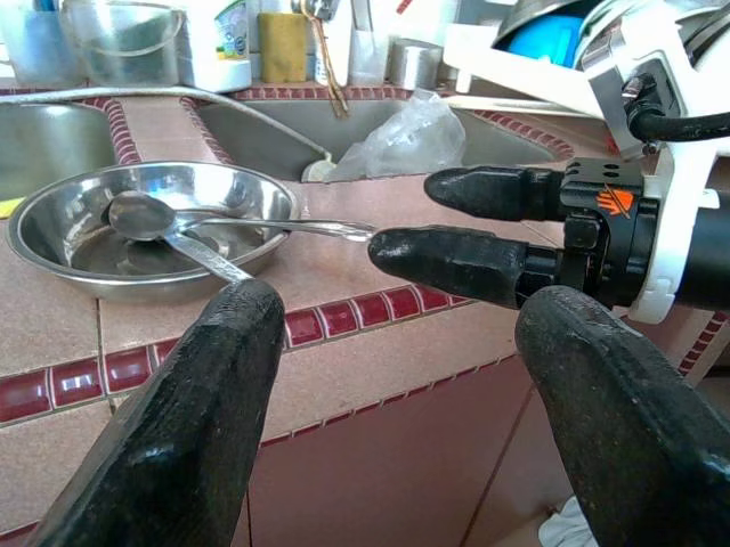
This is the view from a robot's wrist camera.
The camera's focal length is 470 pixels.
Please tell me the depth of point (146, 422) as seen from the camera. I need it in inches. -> about 2.3 in
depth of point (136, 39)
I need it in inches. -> about 19.7 in
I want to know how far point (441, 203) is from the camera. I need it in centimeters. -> about 26.5 cm
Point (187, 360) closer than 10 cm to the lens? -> yep
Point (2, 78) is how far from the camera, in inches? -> about 21.1 in
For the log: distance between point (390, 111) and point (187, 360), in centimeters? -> about 71.0 cm
